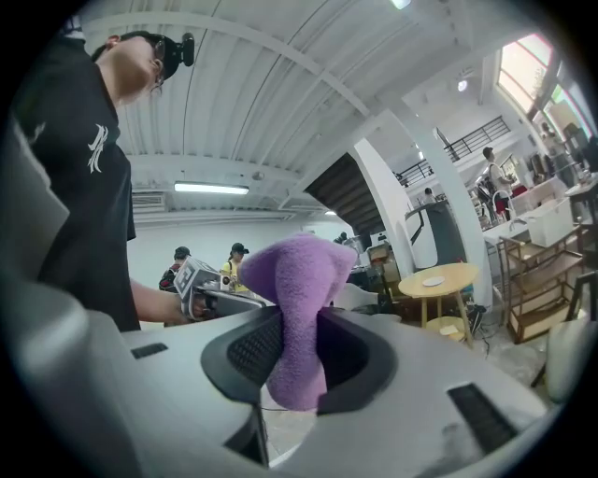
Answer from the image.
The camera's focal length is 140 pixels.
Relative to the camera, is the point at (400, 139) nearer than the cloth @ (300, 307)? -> No.
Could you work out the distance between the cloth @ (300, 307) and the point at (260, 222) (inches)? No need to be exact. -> About 150 in.
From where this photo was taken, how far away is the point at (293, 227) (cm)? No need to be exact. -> About 425 cm.
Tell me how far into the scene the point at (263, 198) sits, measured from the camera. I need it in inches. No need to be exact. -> About 129 in.
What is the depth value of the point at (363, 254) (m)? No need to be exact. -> About 2.41 m.
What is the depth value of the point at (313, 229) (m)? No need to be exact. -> About 4.65 m.
